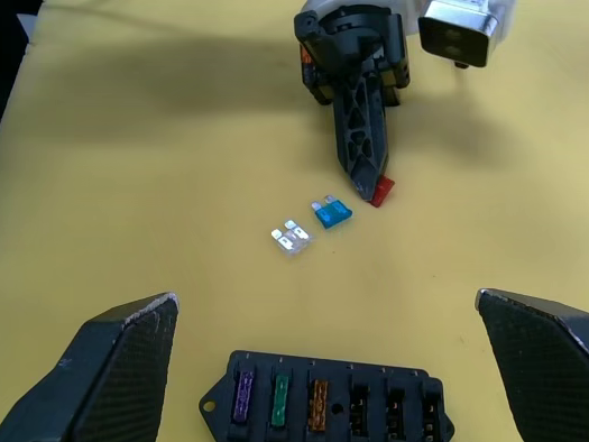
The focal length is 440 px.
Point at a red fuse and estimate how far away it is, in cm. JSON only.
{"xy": [380, 191], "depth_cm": 25.7}
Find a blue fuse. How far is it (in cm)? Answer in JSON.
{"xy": [330, 211], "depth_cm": 24.7}
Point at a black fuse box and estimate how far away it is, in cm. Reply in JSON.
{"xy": [328, 434], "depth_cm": 16.8}
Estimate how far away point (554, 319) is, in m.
0.075
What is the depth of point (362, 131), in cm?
25.6
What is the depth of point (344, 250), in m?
0.241
